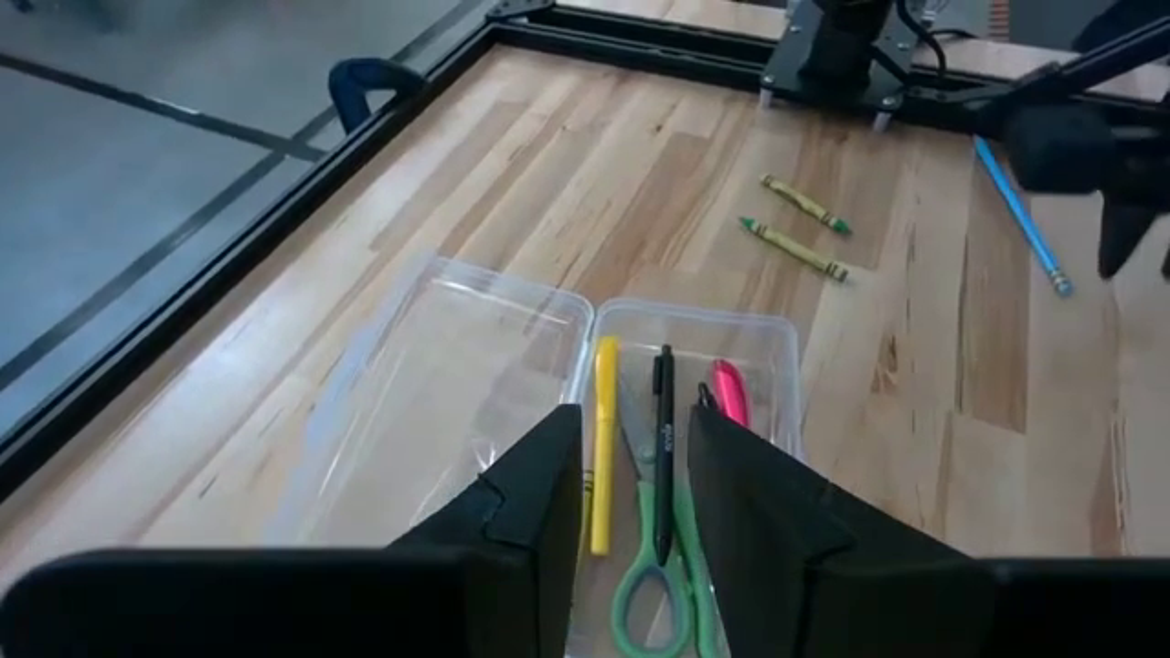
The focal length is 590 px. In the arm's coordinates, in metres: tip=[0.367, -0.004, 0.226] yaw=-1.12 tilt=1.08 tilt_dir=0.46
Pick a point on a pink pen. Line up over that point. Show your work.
Pink pen: pixel (730, 392)
Where the gripper would land: below the picture
Offset right in the picture ~ 0.075 m
Offset up in the picture ~ 0.167 m
Picture right, in the arm's axes = (cos(yaw), sin(yaw)) = (cos(-1.12), sin(-1.12)) = (0.436, -0.900)
Picture up, in the arm's axes = (-sin(yaw), cos(yaw)) = (0.900, 0.436)
Move = offset right * picture right + offset up * picture up = 0.075 * (0.436, -0.900) + 0.167 * (0.900, 0.436) = (0.183, 0.005) m
Goal = tip + move = (0.367, -0.004) + (0.183, 0.005) = (0.550, 0.001) m
Length of the move = sqrt(0.183**2 + 0.005**2) = 0.183 m
Lined up before moving (within 0.02 m)? 0.183 >= 0.02, so no
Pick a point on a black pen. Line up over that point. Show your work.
Black pen: pixel (666, 430)
Where the gripper would land: below the picture
Offset right in the picture ~ 0.033 m
Offset up in the picture ~ 0.141 m
Picture right, in the arm's axes = (cos(yaw), sin(yaw)) = (cos(-1.12), sin(-1.12)) = (0.436, -0.900)
Picture up, in the arm's axes = (-sin(yaw), cos(yaw)) = (0.900, 0.436)
Move = offset right * picture right + offset up * picture up = 0.033 * (0.436, -0.900) + 0.141 * (0.900, 0.436) = (0.141, 0.032) m
Goal = tip + move = (0.367, -0.004) + (0.141, 0.032) = (0.508, 0.028) m
Length of the move = sqrt(0.141**2 + 0.032**2) = 0.145 m
Lined up before moving (within 0.02 m)? 0.145 >= 0.02, so no
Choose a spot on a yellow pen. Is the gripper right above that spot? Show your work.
Yellow pen: pixel (600, 439)
Where the gripper would land: below the picture
Offset right in the picture ~ -0.008 m
Offset up in the picture ~ 0.134 m
Picture right, in the arm's axes = (cos(yaw), sin(yaw)) = (cos(-1.12), sin(-1.12)) = (0.436, -0.900)
Picture up, in the arm's axes = (-sin(yaw), cos(yaw)) = (0.900, 0.436)
Move = offset right * picture right + offset up * picture up = -0.008 * (0.436, -0.900) + 0.134 * (0.900, 0.436) = (0.117, 0.066) m
Goal = tip + move = (0.367, -0.004) + (0.117, 0.066) = (0.484, 0.062) m
Length of the move = sqrt(0.117**2 + 0.066**2) = 0.134 m
Lined up (within 0.02 m)? 0.134 >= 0.02, so no
